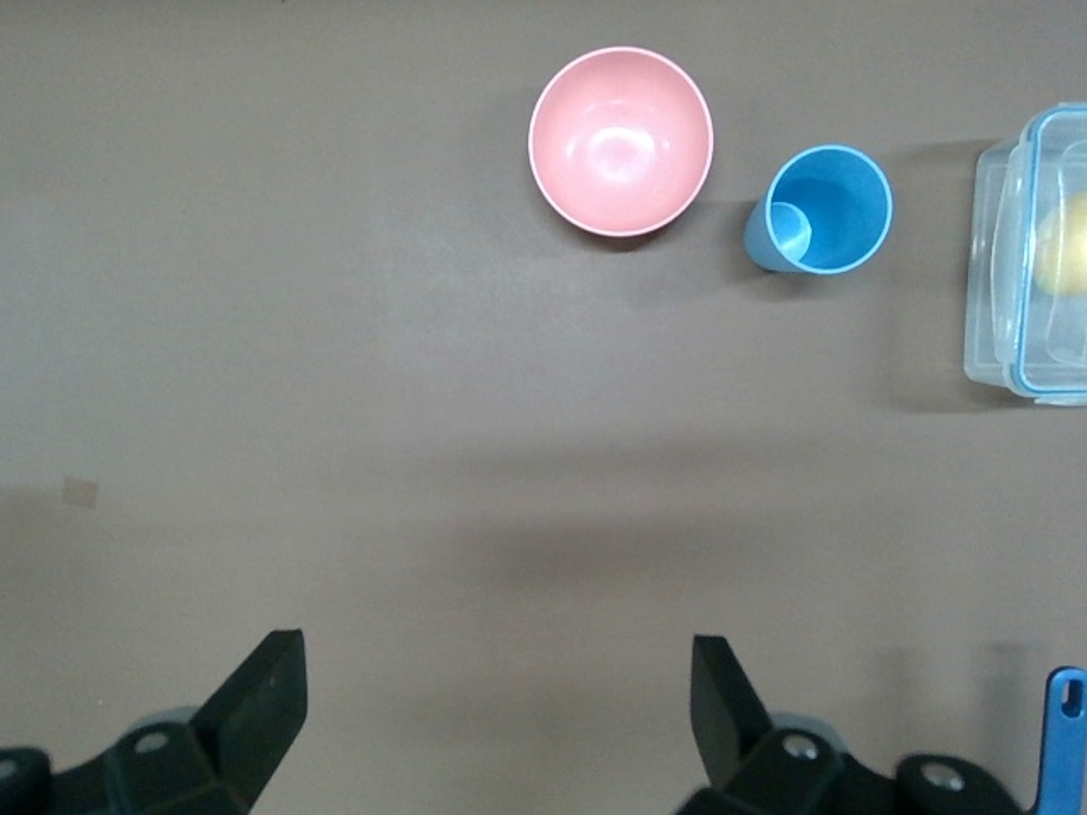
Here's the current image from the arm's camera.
Give me the width of the pink bowl at [620, 131], please.
Answer:
about 13.7 centimetres
